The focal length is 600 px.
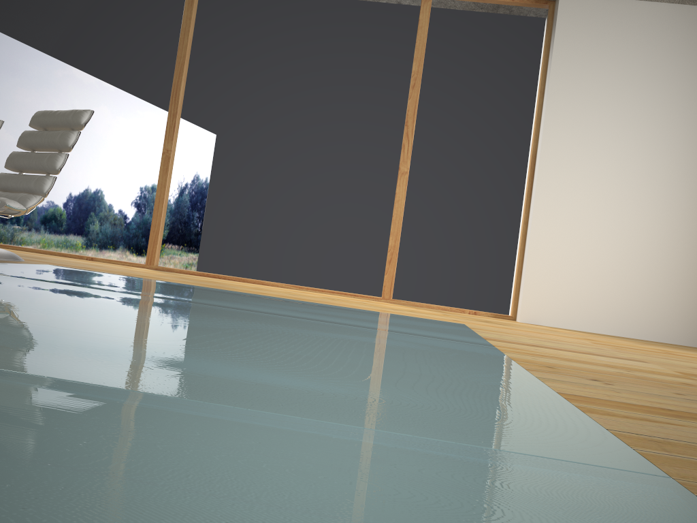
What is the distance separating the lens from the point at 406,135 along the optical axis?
15.2 feet

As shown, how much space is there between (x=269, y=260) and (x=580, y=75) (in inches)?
106

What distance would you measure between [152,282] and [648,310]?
11.0 feet

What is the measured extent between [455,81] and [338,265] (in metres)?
1.68

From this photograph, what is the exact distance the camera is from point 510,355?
6.56 ft

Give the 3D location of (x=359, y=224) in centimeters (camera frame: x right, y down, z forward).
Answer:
(9, -15, 465)

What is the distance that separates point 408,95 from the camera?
4676mm

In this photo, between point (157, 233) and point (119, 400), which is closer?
point (119, 400)

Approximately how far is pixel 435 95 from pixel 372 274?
1461mm

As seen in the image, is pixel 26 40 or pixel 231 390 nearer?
pixel 231 390

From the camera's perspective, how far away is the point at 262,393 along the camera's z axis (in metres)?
0.94

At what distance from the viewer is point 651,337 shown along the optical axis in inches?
168

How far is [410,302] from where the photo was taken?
4.57 meters

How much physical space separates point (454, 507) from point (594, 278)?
4121mm

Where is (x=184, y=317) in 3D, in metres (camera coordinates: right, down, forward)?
(-0.49, 0.22, 1.81)

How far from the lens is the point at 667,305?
4.28 m

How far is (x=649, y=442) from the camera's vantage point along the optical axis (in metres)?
0.97

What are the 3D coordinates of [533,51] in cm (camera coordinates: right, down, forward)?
(142, -147, 461)

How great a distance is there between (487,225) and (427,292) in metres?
0.68

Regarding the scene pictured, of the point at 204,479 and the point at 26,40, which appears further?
the point at 26,40

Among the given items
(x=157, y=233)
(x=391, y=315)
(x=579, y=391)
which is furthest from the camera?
(x=157, y=233)

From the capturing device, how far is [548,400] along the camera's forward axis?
4.06 ft

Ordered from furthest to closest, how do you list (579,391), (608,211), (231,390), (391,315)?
1. (608,211)
2. (391,315)
3. (579,391)
4. (231,390)
